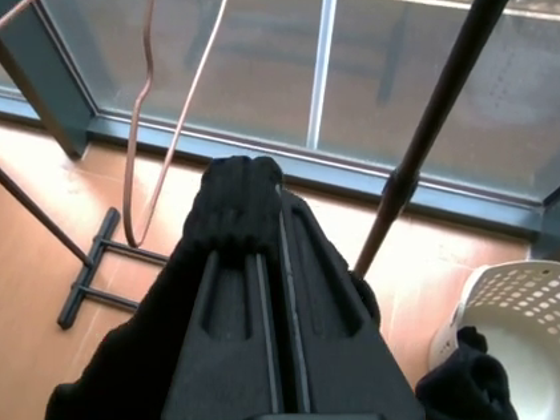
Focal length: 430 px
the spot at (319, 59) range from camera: 1.05 meters
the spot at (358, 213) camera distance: 1.37 meters
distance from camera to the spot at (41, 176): 1.44 meters
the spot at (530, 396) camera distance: 1.15 meters
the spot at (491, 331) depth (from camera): 1.21 meters
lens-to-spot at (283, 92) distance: 1.19 meters
